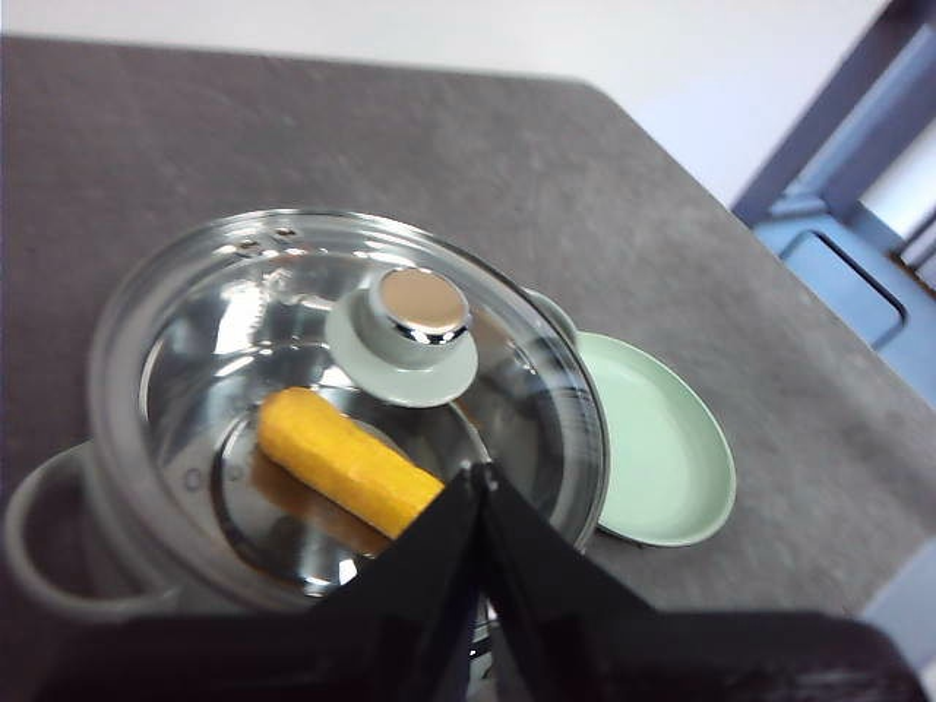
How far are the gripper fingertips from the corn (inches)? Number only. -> 8.6
